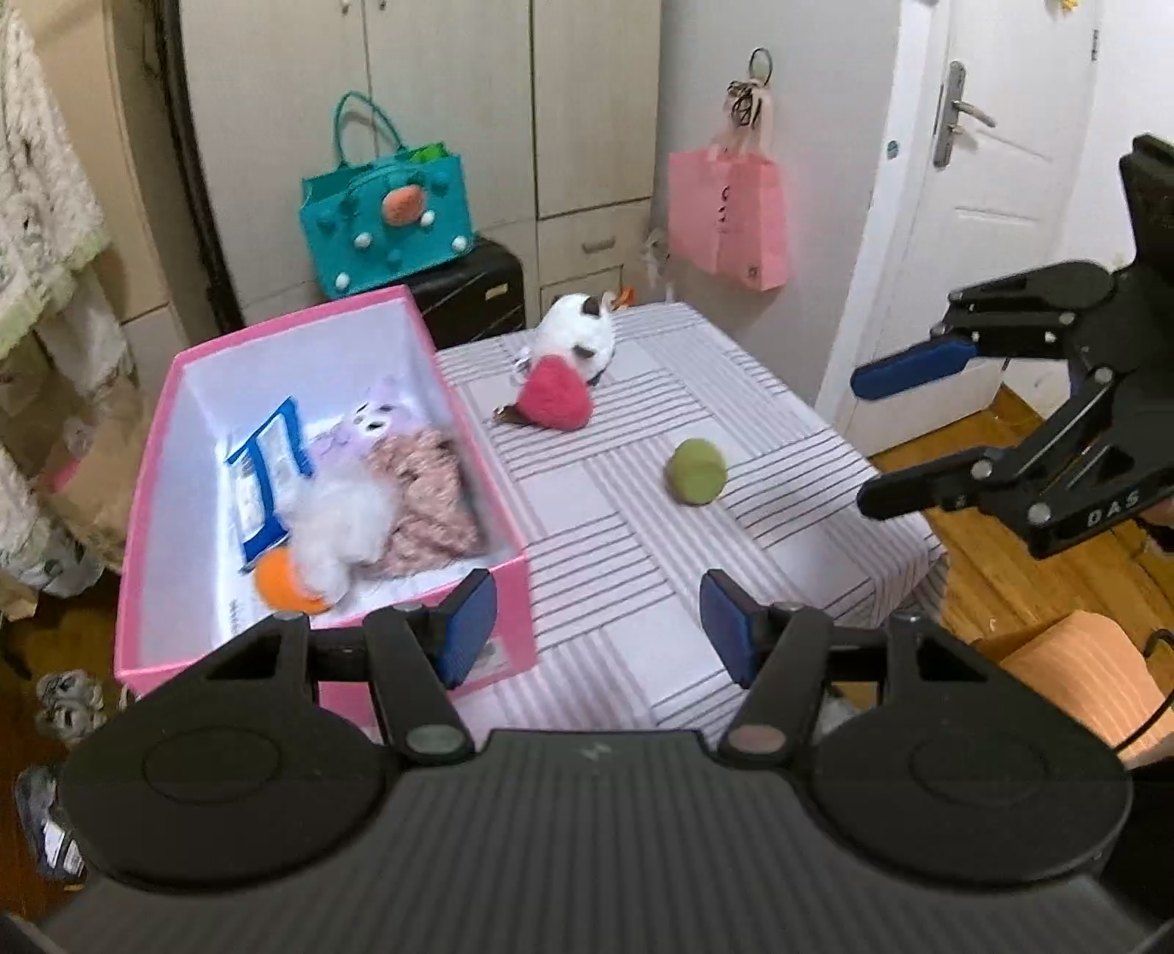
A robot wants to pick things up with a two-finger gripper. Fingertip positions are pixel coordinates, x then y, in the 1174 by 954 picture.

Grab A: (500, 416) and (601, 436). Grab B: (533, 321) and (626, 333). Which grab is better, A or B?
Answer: B

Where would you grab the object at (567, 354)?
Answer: [[532, 324], [621, 333]]

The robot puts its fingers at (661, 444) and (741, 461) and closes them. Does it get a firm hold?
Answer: No

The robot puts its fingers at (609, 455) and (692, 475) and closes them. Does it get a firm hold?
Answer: No

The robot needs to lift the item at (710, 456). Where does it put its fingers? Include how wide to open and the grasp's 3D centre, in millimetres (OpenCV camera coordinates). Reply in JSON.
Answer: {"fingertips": [[652, 472], [737, 490]], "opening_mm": 65, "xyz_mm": [77, 21, 401]}

